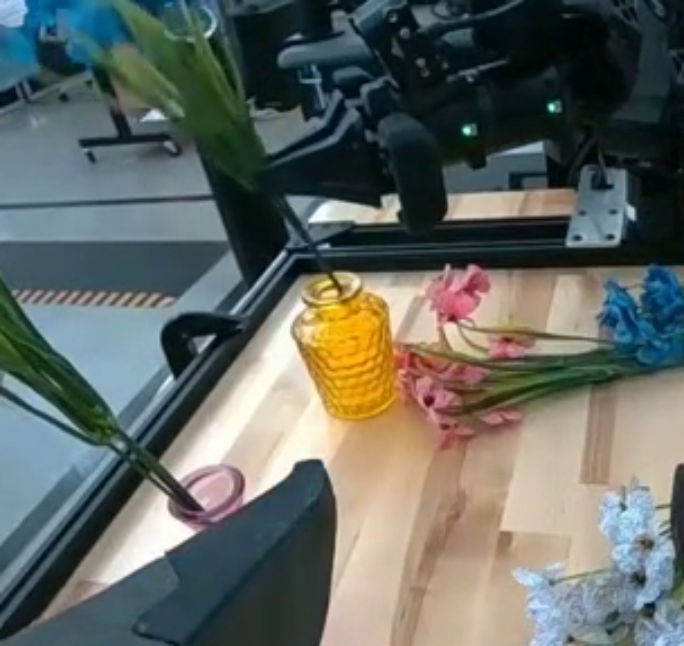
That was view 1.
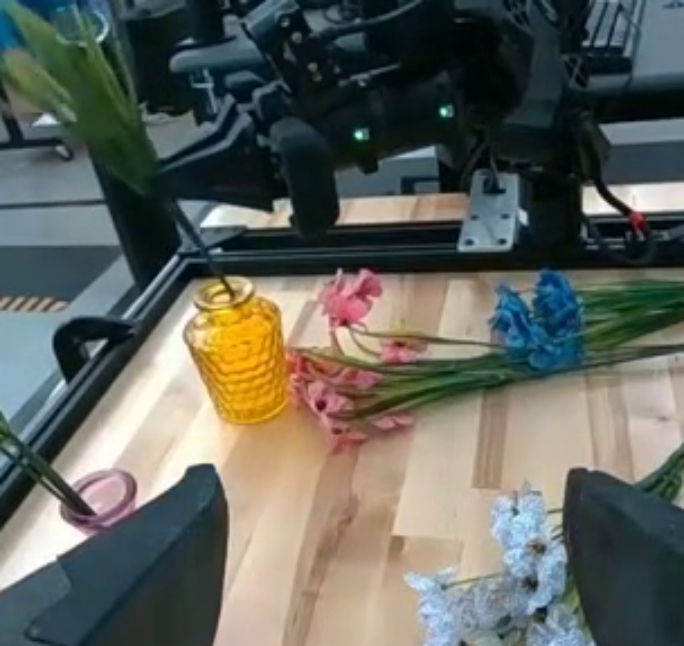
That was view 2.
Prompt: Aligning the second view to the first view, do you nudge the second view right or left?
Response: right

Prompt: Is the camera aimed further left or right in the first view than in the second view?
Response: left

